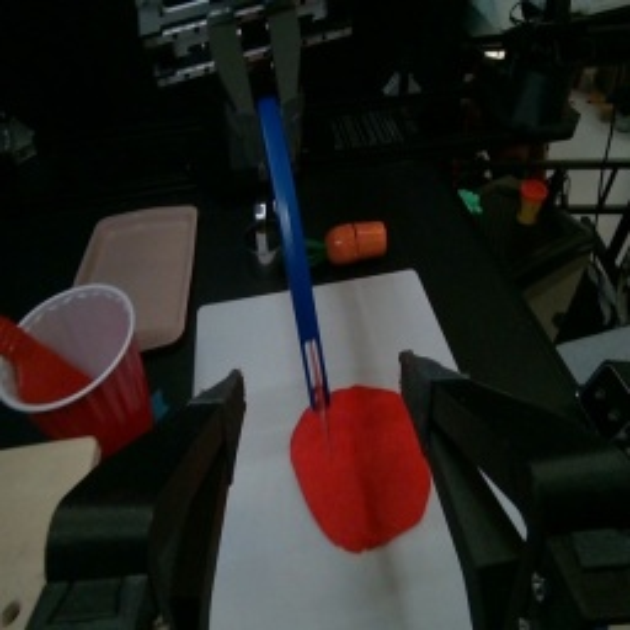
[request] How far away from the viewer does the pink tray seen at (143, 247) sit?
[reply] The camera depth at the pink tray seen at (143, 247) is 53.6 centimeters.
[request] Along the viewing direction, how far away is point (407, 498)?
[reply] From where the picture was taken, point (407, 498) is about 32.4 centimeters away.
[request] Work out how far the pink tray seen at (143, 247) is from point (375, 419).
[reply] Measured in 3D, the distance from the pink tray seen at (143, 247) to point (375, 419) is 37.1 centimeters.
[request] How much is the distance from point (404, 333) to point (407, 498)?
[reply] The vector from point (404, 333) to point (407, 498) has a length of 14.7 centimeters.
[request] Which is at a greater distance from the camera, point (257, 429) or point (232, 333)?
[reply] Of point (257, 429) and point (232, 333), the camera is farther from point (232, 333).
